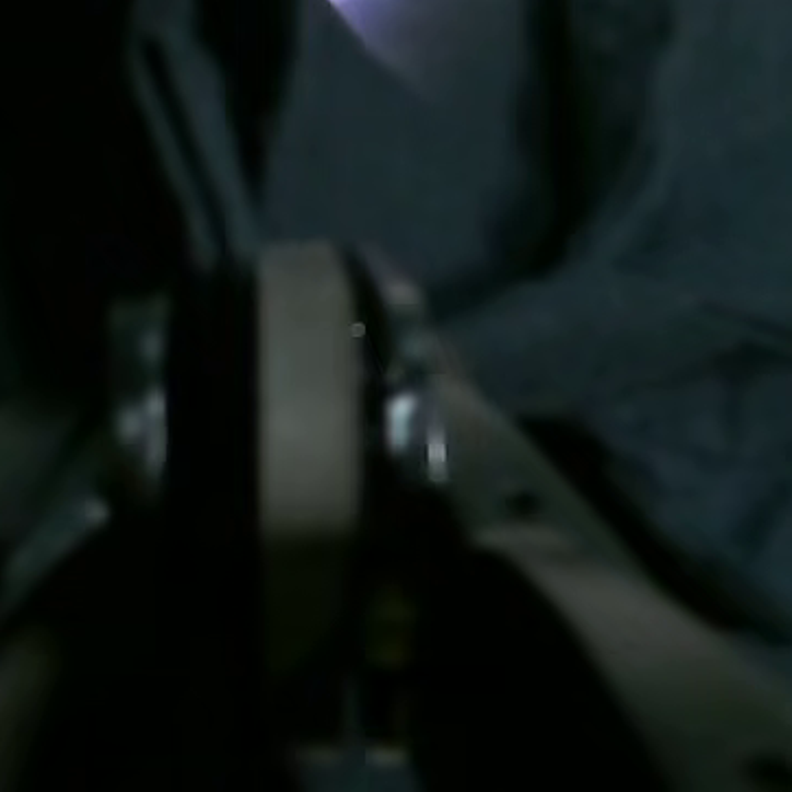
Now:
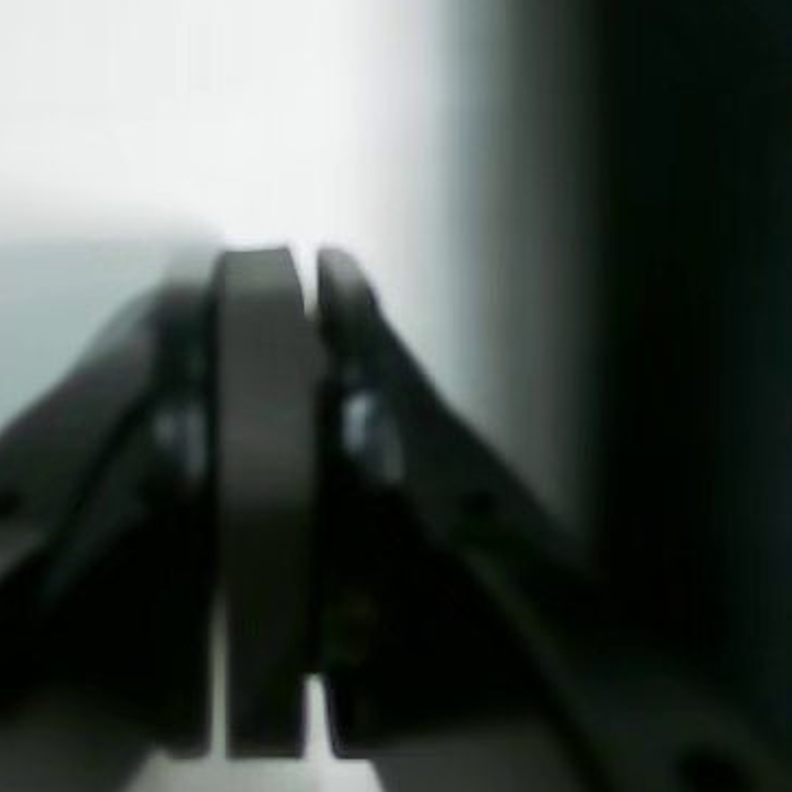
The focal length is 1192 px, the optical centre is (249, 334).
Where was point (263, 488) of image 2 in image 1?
moved
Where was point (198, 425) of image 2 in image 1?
on the gripper
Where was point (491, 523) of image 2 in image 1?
on the gripper
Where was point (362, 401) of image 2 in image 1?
on the gripper
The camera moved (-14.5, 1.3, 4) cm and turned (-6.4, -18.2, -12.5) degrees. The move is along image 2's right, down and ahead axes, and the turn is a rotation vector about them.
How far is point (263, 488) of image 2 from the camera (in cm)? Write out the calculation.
Match in image 1: it moved, so can't triangulate
Depth by eye ~ 9.4 cm
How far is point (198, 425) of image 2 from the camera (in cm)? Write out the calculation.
Match in image 1: it moves with the camera, so can't triangulate
Depth by eye ~ 9.6 cm
